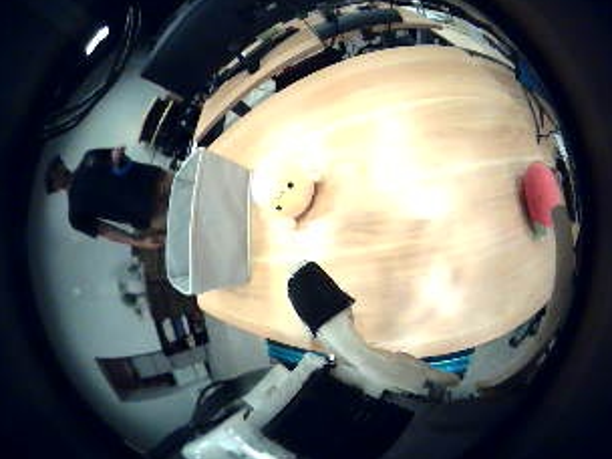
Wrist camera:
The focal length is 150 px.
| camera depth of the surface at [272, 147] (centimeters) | 38.6 |
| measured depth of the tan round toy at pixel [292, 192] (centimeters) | 24.6 |
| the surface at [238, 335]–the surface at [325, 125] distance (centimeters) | 210.7 |
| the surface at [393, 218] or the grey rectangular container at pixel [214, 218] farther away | grey rectangular container at pixel [214, 218] |
